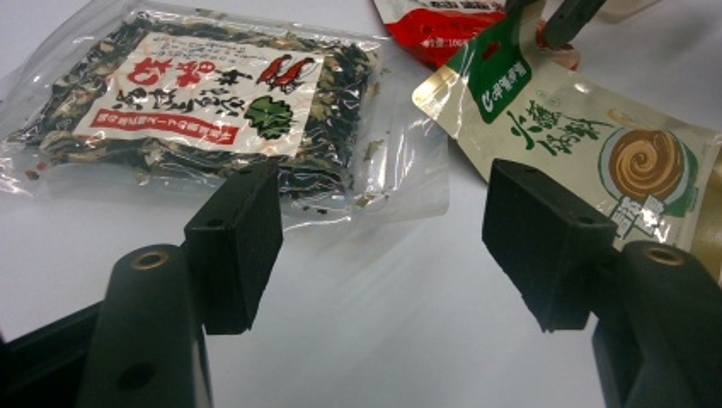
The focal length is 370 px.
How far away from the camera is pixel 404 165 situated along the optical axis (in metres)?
0.193

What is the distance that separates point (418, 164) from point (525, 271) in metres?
0.112

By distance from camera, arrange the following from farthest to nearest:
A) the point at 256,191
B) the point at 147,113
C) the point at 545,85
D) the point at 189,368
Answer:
1. the point at 545,85
2. the point at 147,113
3. the point at 256,191
4. the point at 189,368

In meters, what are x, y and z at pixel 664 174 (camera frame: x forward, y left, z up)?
(0.204, -0.170, 0.017)

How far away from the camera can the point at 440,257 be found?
0.598ft

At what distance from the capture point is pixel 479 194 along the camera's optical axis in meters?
0.208

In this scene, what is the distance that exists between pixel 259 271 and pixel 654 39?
411 millimetres

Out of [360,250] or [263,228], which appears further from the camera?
[360,250]

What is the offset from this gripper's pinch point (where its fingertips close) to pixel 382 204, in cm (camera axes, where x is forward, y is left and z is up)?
(7.0, -0.5, -0.5)

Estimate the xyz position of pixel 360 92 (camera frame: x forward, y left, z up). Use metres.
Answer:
(0.232, 0.001, 0.070)

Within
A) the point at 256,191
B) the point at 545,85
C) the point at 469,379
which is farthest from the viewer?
the point at 545,85

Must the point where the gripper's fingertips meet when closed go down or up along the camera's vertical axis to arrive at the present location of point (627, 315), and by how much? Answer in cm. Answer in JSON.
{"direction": "down", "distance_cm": 2.4}

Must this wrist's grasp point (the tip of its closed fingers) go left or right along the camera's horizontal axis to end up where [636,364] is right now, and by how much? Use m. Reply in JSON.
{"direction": "right", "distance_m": 0.040}

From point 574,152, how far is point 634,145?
0.035 m

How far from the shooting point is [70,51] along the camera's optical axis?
9.02 inches

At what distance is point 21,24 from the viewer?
26.3 cm

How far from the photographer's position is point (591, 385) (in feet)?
0.504

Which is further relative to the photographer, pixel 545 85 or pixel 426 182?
pixel 545 85

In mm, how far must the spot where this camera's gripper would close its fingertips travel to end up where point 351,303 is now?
75

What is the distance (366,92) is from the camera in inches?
9.15

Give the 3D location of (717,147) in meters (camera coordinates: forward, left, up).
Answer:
(0.223, -0.217, 0.035)

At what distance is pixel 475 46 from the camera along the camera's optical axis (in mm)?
221

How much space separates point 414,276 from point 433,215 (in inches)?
1.30

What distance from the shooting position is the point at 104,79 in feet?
0.708

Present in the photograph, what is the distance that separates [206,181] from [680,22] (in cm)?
45.0

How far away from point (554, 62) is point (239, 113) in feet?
0.735

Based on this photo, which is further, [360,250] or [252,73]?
[252,73]
